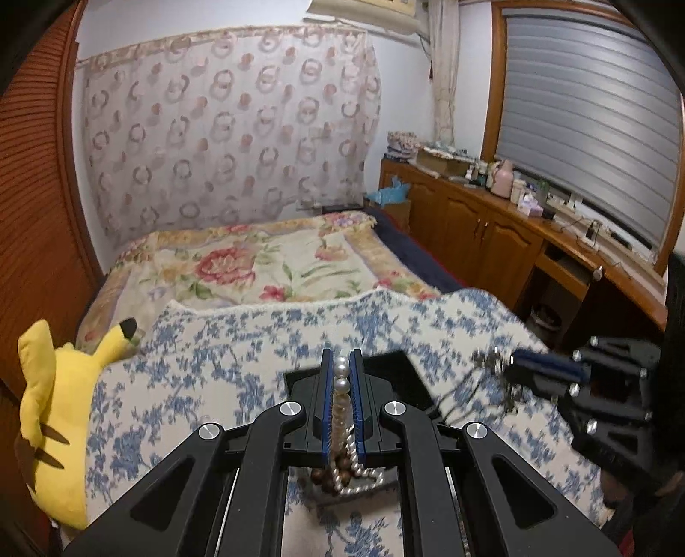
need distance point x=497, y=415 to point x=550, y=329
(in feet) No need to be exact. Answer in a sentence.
The distance is about 5 ft.

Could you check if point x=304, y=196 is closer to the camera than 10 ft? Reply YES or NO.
YES.

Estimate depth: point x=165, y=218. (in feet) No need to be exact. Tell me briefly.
About 5 ft.

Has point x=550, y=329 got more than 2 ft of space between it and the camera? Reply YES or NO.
YES.

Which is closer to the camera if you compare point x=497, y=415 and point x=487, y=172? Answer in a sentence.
Point x=497, y=415 is nearer.

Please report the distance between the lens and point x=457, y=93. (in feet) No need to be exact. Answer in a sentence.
I'd estimate 5 ft.

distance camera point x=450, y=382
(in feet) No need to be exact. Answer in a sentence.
Its depth is about 1 ft.

